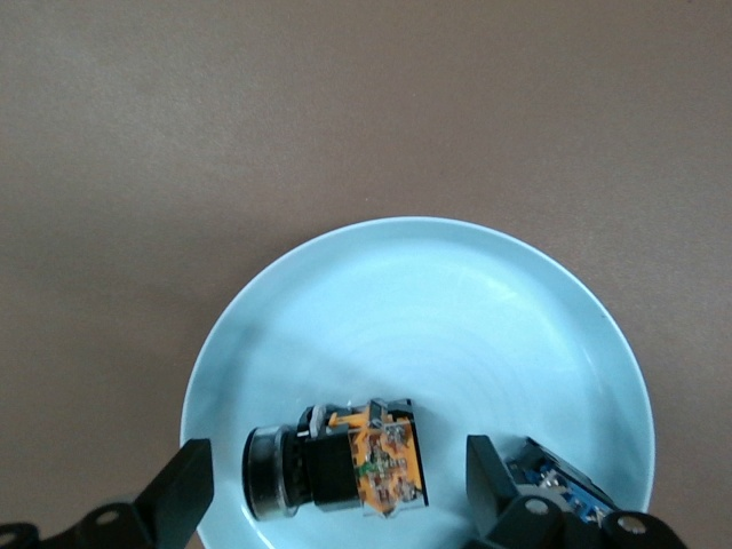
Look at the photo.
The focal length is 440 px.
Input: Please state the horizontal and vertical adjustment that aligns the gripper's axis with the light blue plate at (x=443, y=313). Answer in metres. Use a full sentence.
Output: In the gripper's own frame, pointing the fingers straight at the light blue plate at (x=443, y=313) calls for a shift of 0.041 metres right and 0.046 metres up.
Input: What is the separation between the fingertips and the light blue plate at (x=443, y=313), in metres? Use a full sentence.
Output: The gap from the gripper tips to the light blue plate at (x=443, y=313) is around 0.066 metres.
